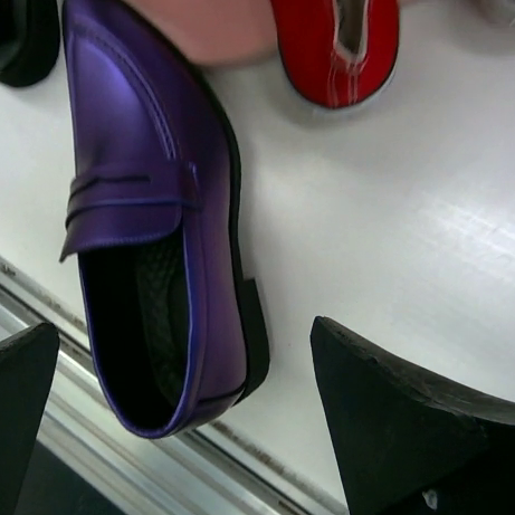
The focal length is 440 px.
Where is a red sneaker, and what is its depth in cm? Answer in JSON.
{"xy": [336, 44], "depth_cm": 20.1}
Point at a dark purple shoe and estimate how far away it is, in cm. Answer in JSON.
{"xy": [178, 332], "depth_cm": 29.7}
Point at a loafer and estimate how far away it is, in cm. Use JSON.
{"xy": [7, 39], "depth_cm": 32.2}
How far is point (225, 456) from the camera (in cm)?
34.5
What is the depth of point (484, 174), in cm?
26.4
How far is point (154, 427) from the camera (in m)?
0.249
